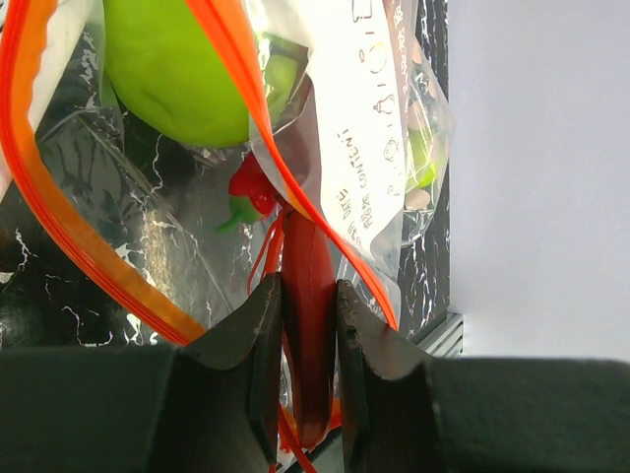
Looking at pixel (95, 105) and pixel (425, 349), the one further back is pixel (425, 349).
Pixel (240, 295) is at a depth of 29.8 centimeters.
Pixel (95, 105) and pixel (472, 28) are 65.9 centimeters apart.
